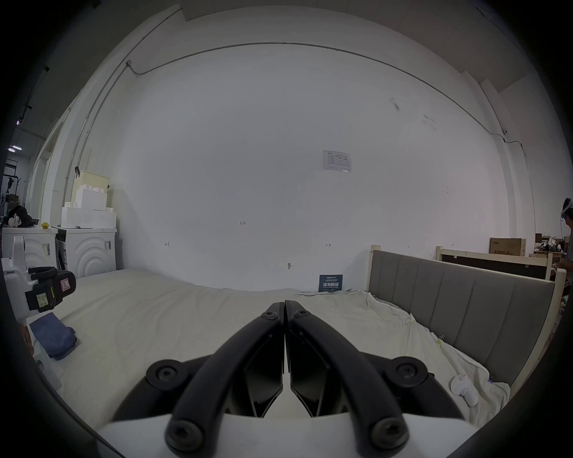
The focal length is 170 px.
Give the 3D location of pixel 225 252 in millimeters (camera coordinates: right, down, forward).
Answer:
(-436, 161, 1147)

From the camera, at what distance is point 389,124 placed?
1.20 m

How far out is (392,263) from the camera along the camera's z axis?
0.82m

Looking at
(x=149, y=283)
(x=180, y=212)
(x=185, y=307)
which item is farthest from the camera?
(x=180, y=212)

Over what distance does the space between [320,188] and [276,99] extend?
0.88 meters

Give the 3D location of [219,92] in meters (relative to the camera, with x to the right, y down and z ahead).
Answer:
(-0.622, -1.266, 1.154)

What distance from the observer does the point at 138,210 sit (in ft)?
3.70

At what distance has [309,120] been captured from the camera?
1.18 meters

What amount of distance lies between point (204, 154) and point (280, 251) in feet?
3.15

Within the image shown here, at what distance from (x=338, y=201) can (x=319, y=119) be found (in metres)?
0.70

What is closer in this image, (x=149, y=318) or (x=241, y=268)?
(x=149, y=318)

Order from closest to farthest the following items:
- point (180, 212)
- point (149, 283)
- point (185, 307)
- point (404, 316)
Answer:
point (404, 316)
point (185, 307)
point (149, 283)
point (180, 212)

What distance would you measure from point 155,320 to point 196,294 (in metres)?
0.38

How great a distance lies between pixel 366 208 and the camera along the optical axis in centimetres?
118.8

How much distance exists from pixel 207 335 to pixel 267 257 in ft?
2.29

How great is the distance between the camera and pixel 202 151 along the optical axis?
1151 millimetres

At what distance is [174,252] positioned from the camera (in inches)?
44.61

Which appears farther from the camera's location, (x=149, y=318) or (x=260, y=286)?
(x=260, y=286)

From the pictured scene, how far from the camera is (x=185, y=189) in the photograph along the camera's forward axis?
1145 mm

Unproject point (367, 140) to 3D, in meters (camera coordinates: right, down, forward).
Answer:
(0.676, -0.746, 1.195)

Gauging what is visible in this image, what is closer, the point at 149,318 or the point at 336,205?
the point at 149,318

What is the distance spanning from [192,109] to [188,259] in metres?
1.34

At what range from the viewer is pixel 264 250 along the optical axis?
45.62 inches
